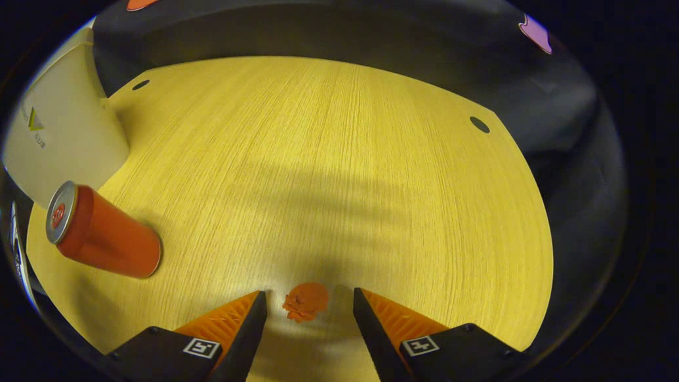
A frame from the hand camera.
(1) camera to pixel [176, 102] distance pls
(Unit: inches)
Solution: 9.9 in
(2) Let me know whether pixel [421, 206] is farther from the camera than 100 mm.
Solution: yes
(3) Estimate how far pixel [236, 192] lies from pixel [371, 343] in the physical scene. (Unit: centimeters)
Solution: 18.5 cm
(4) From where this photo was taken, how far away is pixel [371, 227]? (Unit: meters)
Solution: 0.197 m
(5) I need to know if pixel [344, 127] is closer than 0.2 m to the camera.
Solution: no
